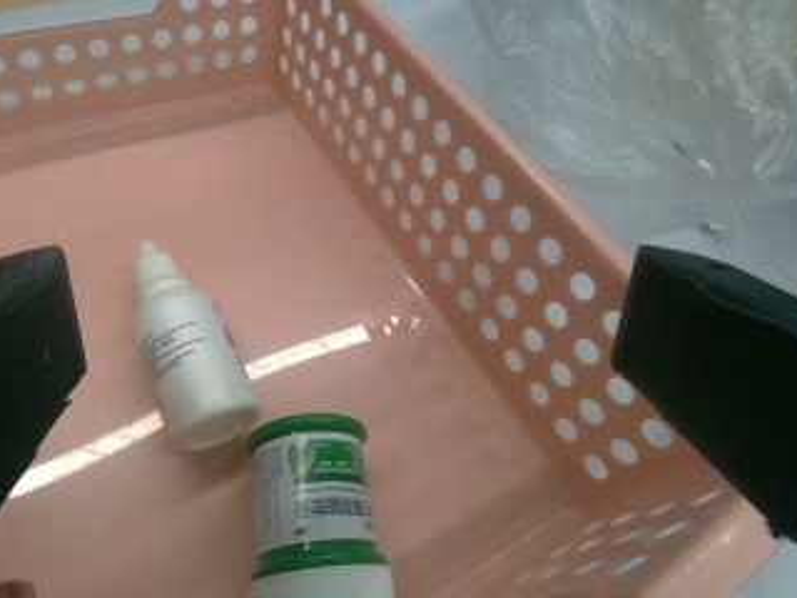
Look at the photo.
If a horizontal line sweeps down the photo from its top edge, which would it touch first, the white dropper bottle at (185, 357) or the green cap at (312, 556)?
the white dropper bottle
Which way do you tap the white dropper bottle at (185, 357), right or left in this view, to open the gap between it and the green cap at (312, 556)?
left
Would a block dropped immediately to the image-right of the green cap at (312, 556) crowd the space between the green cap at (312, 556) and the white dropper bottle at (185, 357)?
no
